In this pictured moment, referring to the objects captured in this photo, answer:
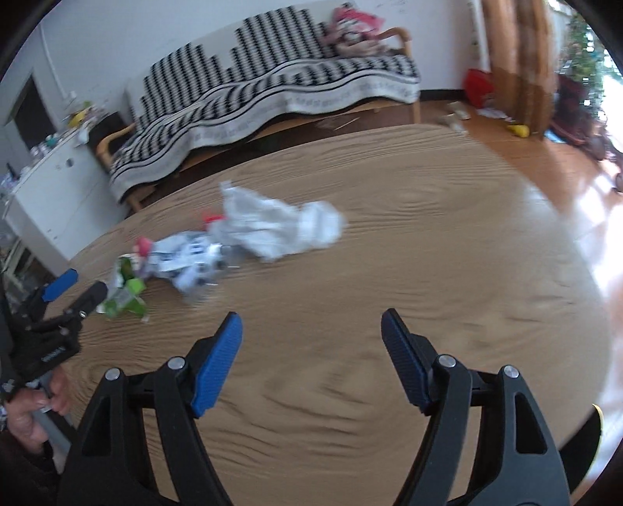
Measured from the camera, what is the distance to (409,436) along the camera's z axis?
0.409 feet

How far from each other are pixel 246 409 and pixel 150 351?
0.146 m

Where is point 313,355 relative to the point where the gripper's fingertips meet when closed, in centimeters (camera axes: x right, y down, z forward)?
(-0.1, 4.6, 5.5)

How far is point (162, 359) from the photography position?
20.8 centimetres

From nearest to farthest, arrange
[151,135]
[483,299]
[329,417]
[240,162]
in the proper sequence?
[329,417]
[483,299]
[151,135]
[240,162]

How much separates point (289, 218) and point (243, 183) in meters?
0.186

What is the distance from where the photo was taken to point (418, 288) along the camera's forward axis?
0.196m

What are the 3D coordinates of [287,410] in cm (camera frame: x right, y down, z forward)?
(-2.0, 12.3, 15.9)

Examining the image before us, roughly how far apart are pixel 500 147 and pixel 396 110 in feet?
2.645

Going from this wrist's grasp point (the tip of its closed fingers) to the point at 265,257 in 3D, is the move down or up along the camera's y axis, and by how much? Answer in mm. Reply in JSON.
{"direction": "up", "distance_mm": 34}

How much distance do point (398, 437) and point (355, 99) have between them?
107.2 cm

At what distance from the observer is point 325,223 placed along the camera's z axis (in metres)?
0.232

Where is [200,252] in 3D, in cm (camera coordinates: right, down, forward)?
(-12.4, -0.3, 24.4)

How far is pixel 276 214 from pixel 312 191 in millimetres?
100

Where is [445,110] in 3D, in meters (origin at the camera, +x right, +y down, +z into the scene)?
(0.996, -1.084, 1.340)

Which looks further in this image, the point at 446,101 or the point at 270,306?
the point at 446,101

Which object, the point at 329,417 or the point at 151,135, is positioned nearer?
the point at 329,417

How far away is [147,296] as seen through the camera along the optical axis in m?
0.272

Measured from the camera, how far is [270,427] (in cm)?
15.2

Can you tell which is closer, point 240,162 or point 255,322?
point 255,322

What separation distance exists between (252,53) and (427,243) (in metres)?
1.488

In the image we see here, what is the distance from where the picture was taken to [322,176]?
1.081 feet

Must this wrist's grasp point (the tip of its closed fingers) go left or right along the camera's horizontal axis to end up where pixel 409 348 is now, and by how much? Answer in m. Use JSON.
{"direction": "right", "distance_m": 0.035}

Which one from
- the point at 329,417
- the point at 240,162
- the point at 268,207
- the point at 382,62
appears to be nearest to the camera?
the point at 329,417

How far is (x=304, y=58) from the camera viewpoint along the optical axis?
1.041 metres

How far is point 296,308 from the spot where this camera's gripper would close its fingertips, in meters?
0.088

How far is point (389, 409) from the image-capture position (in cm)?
14.3
